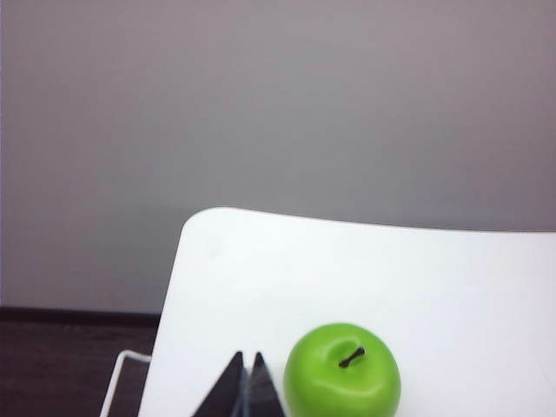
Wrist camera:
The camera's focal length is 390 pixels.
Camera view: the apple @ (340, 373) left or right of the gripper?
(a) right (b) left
a
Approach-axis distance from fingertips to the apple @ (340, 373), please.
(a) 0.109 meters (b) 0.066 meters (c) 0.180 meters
a
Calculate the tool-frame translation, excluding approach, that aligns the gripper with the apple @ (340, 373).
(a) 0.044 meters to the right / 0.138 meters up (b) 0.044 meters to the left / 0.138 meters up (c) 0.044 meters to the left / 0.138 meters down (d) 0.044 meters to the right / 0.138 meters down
d
